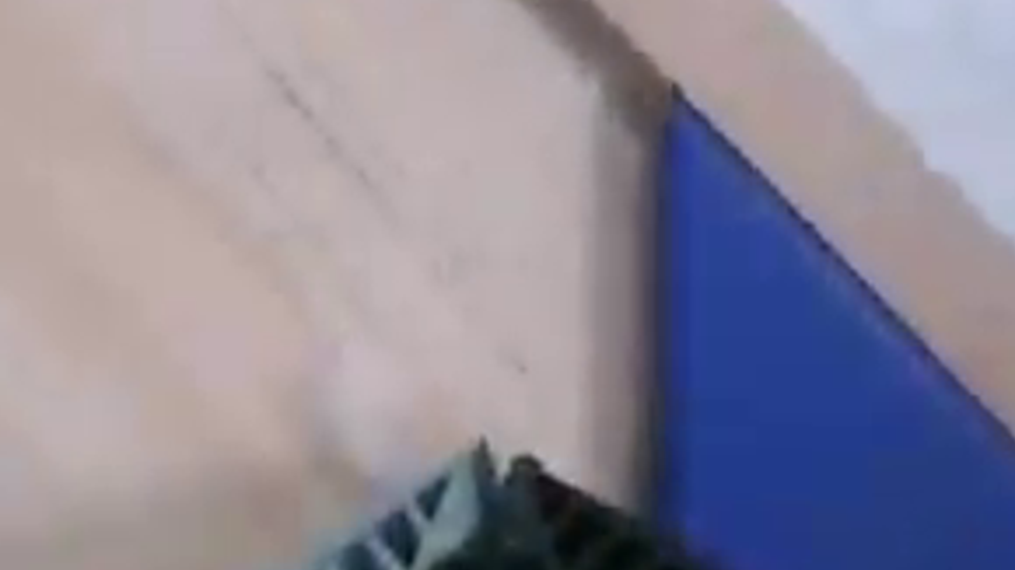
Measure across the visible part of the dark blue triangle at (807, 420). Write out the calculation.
True span ≈ 2.3 cm
Opposite edges: (686, 540), (904, 327)
Span in the image = sqrt((904 - 686)^2 + (540 - 327)^2) = 305 px
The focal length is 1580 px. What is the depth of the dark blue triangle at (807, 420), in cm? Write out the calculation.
Distance = focal length * true span / span in the image = 1580 * 2.3 / 305 = 11.9 cm
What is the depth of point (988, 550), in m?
0.118
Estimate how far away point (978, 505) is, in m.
0.118
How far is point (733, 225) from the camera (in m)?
0.115
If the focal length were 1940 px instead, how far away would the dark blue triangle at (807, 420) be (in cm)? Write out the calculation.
Distance = focal length * true span / span in the image = 1940 * 2.3 / 305 = 14.6 cm
